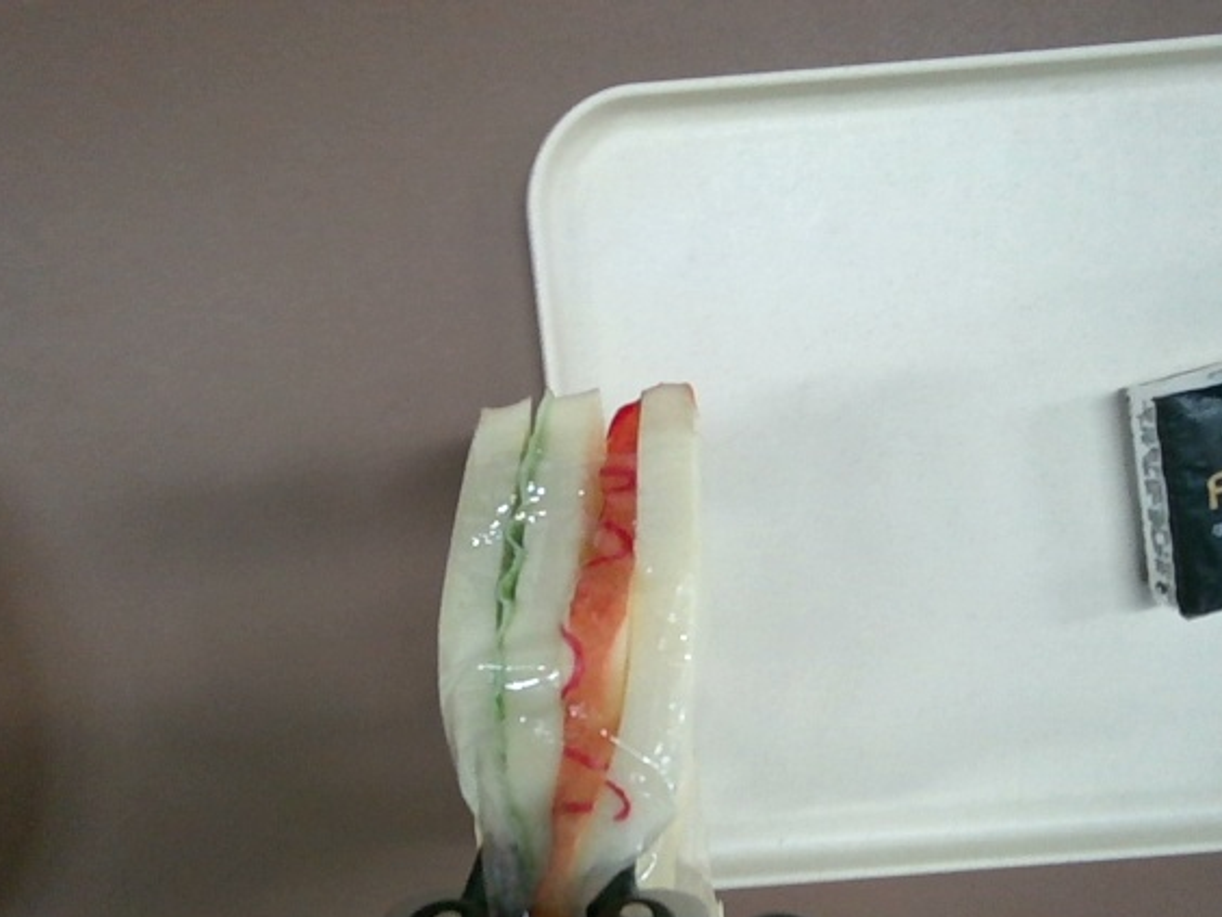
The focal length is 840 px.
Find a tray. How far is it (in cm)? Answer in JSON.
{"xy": [906, 282], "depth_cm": 26.7}
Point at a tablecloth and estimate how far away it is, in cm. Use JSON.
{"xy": [215, 432], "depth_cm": 27.9}
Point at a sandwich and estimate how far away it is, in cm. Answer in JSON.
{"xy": [573, 651], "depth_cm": 14.6}
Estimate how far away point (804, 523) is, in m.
0.285
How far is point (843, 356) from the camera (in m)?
0.272
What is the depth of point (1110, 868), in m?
0.316
